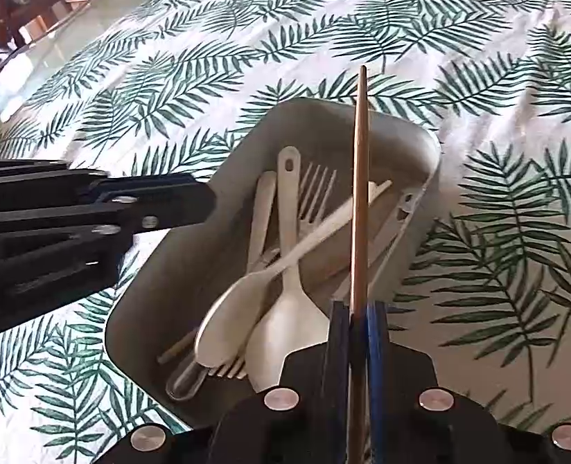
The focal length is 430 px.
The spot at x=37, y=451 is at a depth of 24 centimeters.
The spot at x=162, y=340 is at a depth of 26 centimeters.
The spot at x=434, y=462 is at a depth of 7 centimeters.
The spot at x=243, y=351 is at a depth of 23 centimeters.
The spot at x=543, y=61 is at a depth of 32 centimeters.
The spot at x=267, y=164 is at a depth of 30 centimeters.
